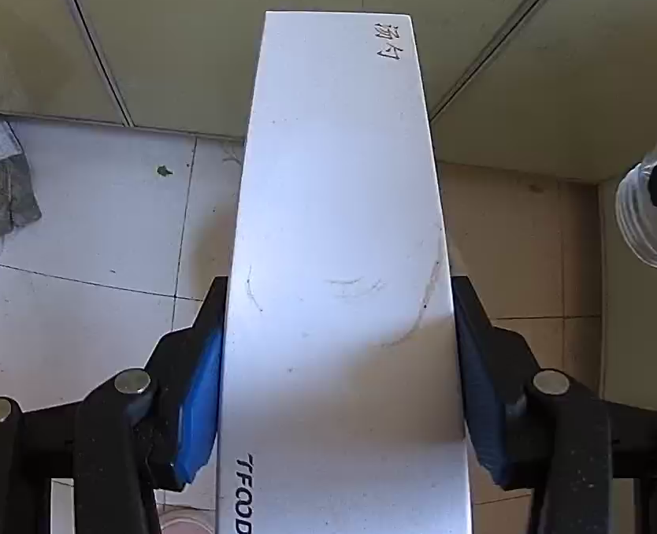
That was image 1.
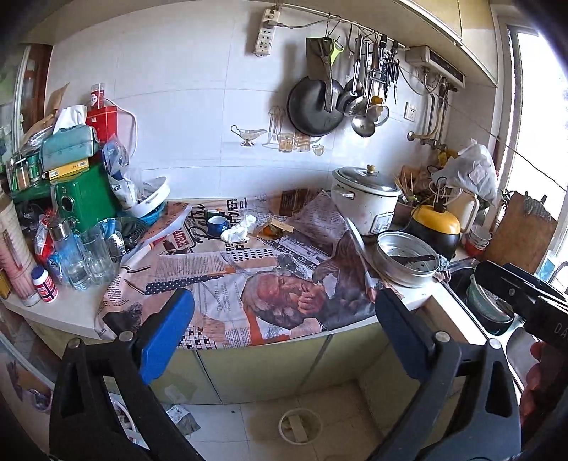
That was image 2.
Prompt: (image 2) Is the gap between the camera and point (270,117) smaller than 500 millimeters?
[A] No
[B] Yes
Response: [A] No

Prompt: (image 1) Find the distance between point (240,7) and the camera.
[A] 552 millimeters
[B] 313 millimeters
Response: [B] 313 millimeters

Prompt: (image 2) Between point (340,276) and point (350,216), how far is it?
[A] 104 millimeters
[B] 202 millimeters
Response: [B] 202 millimeters

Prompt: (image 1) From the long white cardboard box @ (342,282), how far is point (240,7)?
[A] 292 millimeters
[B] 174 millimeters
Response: [A] 292 millimeters

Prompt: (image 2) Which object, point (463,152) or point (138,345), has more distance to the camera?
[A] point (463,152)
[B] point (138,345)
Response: [A] point (463,152)

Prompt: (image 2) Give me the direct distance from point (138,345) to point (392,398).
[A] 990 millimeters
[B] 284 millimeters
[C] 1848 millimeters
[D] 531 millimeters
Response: [A] 990 millimeters

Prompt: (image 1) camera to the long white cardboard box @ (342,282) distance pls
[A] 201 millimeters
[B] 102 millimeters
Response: [B] 102 millimeters

